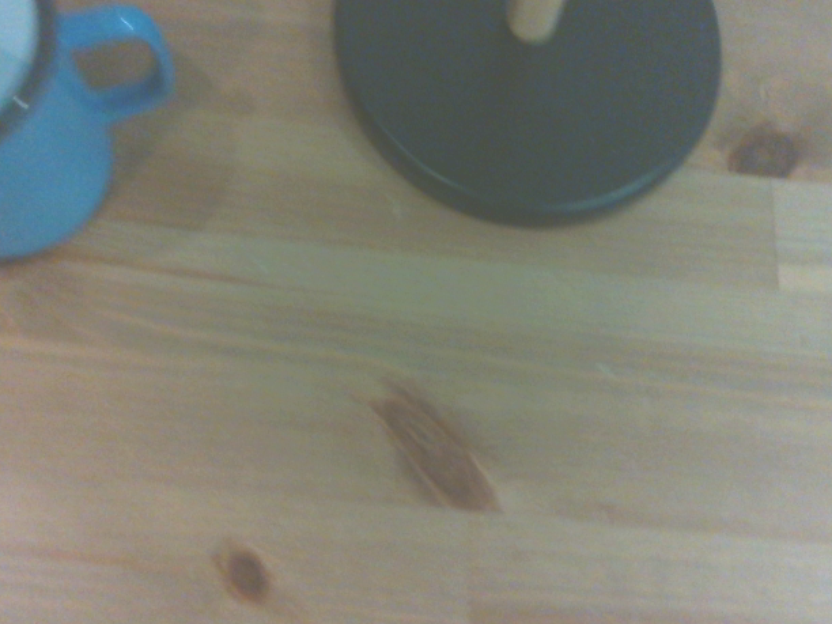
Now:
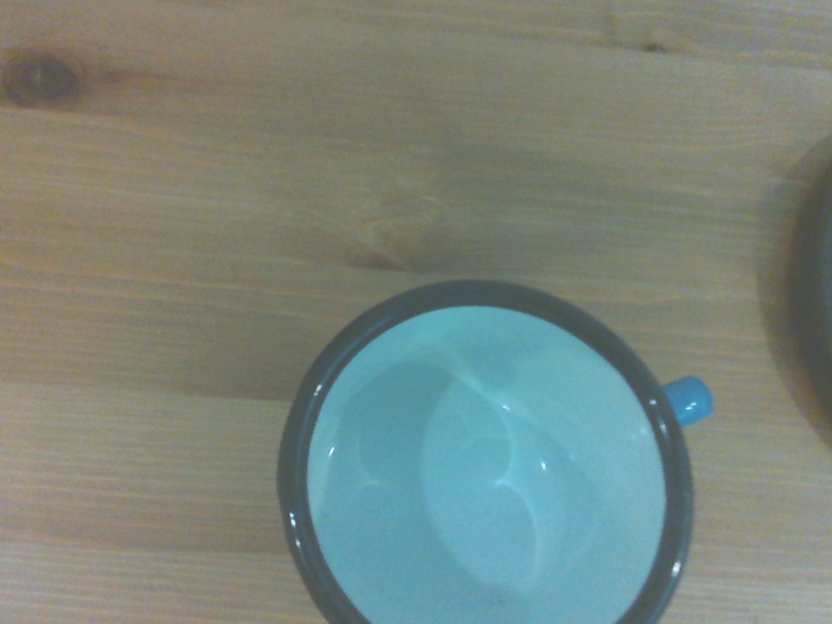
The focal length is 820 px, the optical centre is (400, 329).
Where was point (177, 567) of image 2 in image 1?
out of view
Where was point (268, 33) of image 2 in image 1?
out of view
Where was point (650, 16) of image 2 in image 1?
out of view
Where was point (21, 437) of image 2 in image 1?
out of view
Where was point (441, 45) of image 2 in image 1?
out of view
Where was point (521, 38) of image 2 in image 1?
out of view
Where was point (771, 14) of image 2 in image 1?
out of view
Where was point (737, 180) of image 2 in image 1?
out of view
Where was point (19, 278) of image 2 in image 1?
out of view
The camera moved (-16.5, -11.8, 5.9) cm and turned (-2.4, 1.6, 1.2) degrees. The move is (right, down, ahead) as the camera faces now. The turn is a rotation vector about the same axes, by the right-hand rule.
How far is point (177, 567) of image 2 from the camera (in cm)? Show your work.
Match in image 1: out of view, so can't triangulate
Estimated depth ≈ 24.2 cm
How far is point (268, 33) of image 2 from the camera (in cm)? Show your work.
Match in image 1: out of view, so can't triangulate
Estimated depth ≈ 29.2 cm
